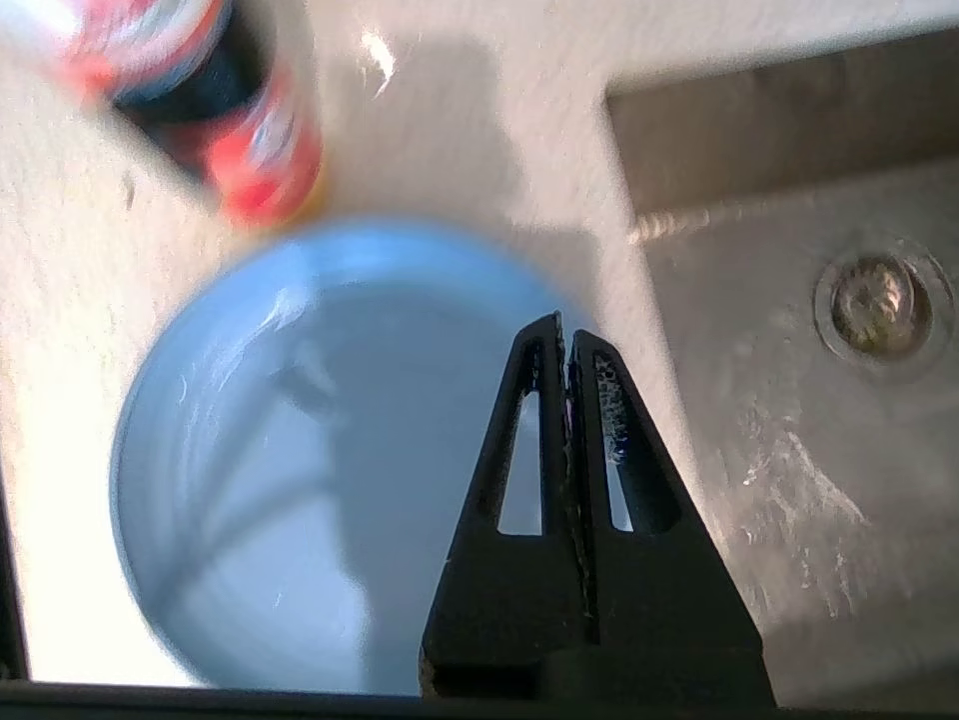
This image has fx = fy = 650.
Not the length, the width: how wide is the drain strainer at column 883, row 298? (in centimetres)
6.7 centimetres
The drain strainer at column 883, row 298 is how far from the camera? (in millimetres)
305 millimetres
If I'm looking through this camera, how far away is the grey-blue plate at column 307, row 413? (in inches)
10.6 inches
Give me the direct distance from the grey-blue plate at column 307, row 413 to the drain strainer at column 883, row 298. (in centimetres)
26.9 centimetres
